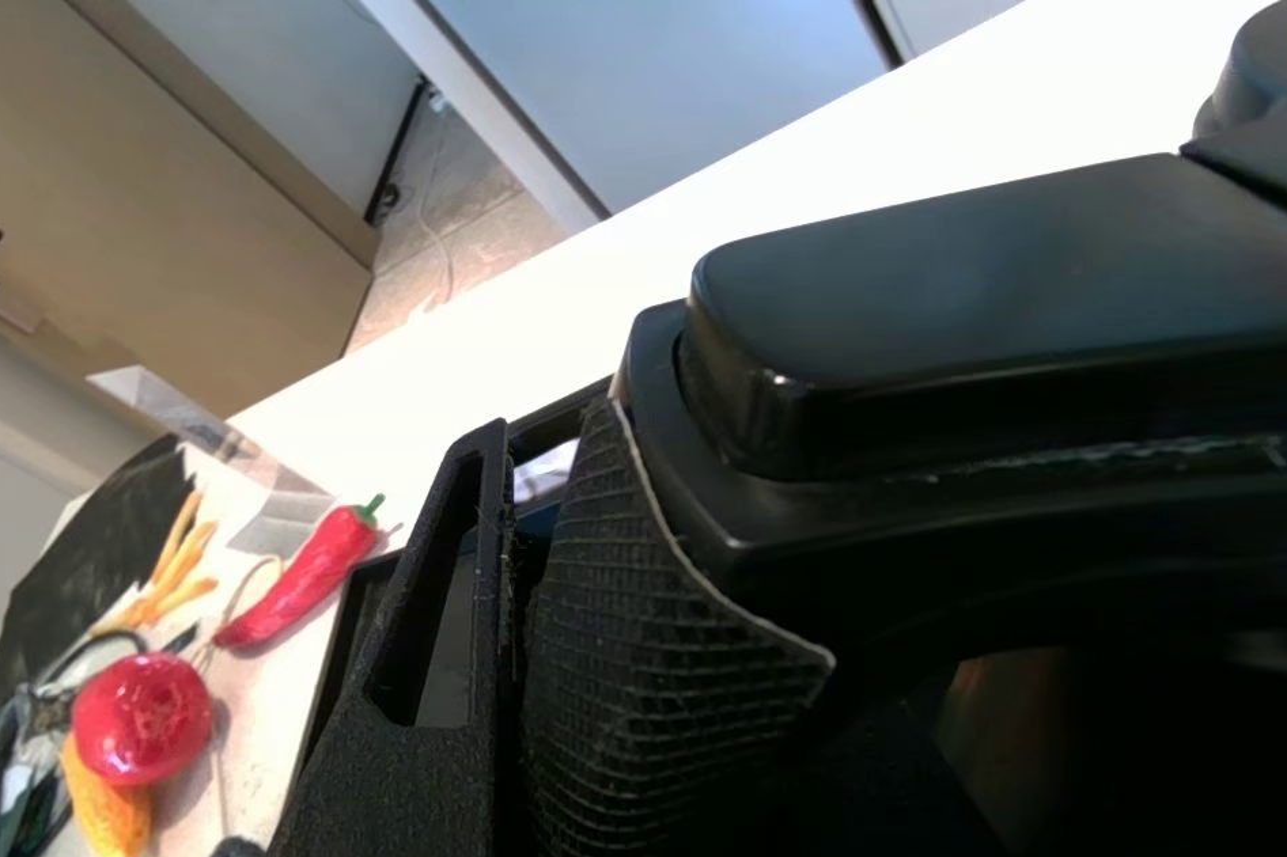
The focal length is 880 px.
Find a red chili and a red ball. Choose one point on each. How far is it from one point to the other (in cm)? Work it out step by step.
Red chili: at (344, 538), depth: about 53.2 cm
Red ball: at (144, 710), depth: about 51.0 cm
Offset in the image plane: about 15.1 cm
Depth offset = 53.2 - 51.0 = 2.2 cm
Straight-line distance = sqrt(offset in the image plane^2 + depth offset^2) = sqrt(15.1^2 + 2.2^2) = 15.3 cm
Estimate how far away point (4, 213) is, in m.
2.173
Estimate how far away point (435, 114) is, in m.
3.495
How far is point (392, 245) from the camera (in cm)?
314.8
